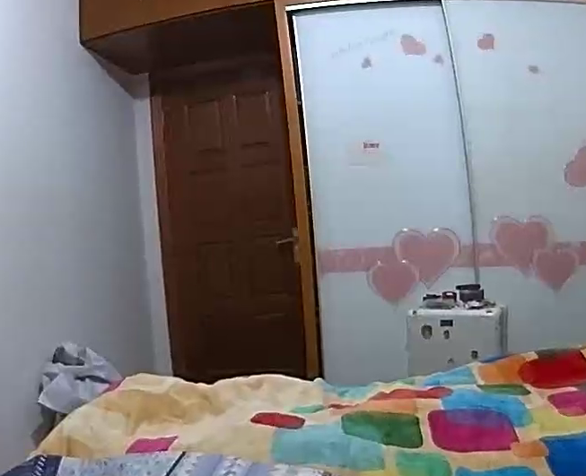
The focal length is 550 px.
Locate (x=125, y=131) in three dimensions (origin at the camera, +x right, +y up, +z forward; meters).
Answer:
(-0.943, 0.640, 3.071)

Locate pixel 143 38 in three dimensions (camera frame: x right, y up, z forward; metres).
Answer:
(-0.745, 1.069, 2.710)

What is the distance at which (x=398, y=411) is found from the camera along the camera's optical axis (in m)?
0.99

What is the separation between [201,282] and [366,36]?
1.64 m

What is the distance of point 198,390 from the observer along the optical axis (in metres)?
1.15

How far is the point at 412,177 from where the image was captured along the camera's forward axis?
2366 millimetres

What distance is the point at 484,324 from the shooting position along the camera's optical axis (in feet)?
6.27

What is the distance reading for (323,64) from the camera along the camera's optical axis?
245.3cm

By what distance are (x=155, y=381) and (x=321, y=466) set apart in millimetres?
525

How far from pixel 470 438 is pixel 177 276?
8.164 feet

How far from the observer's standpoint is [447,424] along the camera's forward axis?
0.94 m

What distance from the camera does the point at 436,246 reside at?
2334 millimetres

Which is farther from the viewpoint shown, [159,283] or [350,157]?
[159,283]

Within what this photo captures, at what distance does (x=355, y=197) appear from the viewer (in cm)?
241.1

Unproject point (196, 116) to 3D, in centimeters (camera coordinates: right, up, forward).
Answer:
(-55.0, 72.2, 318.1)

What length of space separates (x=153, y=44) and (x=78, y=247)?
1186 millimetres

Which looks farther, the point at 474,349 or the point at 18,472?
the point at 474,349

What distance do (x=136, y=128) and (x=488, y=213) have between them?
6.758ft

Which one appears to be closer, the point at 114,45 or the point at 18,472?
the point at 18,472

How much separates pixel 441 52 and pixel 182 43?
1.35m

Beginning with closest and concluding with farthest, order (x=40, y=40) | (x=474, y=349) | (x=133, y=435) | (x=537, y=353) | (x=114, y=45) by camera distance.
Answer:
(x=133, y=435) < (x=537, y=353) < (x=474, y=349) < (x=40, y=40) < (x=114, y=45)

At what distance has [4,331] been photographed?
1.80 m

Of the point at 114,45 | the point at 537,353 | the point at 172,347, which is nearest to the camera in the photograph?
the point at 537,353
